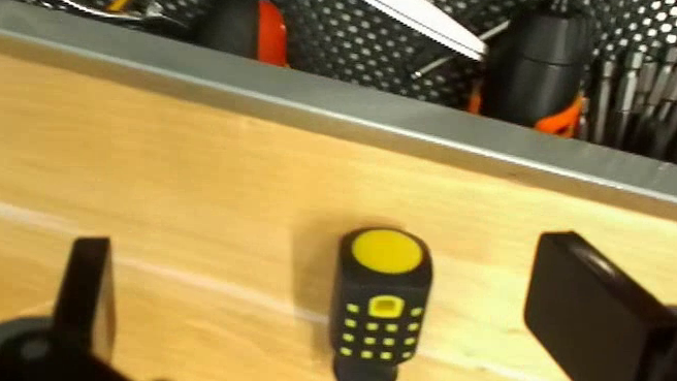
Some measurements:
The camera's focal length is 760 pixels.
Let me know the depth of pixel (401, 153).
0.311 m.
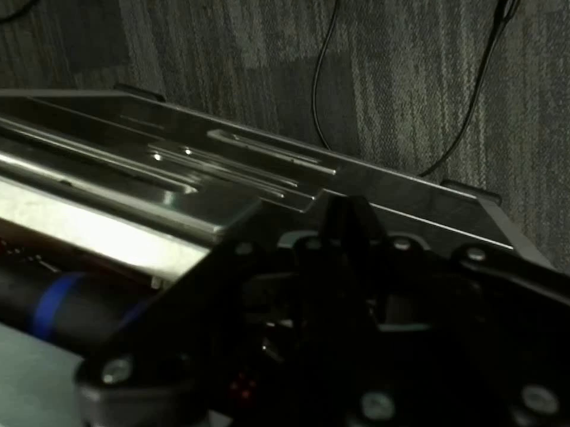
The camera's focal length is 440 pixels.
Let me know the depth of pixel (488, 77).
1.007 m.
